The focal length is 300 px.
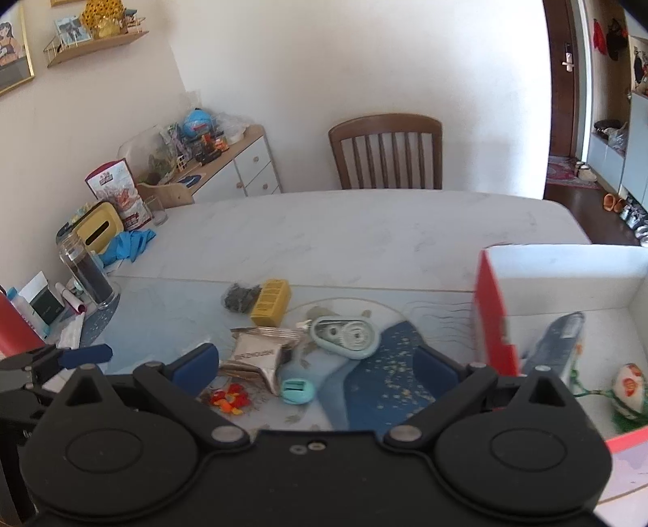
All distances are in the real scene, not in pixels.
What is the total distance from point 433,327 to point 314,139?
1.14 meters

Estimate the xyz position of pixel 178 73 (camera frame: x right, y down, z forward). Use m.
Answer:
(-0.689, -1.001, 1.112)

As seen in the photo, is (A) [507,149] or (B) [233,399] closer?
(B) [233,399]

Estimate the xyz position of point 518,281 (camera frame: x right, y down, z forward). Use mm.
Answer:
(230, 4, 294)

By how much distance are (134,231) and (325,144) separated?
0.90m

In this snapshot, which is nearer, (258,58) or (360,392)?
(360,392)

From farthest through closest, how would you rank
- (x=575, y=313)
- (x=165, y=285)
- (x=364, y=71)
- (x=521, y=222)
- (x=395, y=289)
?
(x=364, y=71) → (x=165, y=285) → (x=521, y=222) → (x=395, y=289) → (x=575, y=313)

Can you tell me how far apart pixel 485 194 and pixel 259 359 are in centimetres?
54.3

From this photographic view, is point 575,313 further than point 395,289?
No

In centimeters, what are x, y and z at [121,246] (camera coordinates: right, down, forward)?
(-53.5, -8.4, 68.7)

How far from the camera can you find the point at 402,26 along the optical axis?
2.681ft

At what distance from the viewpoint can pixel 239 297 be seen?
0.44 meters

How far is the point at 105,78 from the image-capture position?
749mm

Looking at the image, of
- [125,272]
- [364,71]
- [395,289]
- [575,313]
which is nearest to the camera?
[575,313]

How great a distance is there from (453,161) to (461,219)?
82.7 centimetres

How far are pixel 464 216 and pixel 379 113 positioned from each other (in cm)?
82.4

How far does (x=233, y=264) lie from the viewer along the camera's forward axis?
55.3 centimetres

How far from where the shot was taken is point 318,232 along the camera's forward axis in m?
0.57

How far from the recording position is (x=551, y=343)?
242 millimetres

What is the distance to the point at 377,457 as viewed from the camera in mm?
51

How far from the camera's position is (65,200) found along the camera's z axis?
0.72 meters

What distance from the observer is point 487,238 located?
0.45 meters

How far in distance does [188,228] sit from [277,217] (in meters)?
0.26
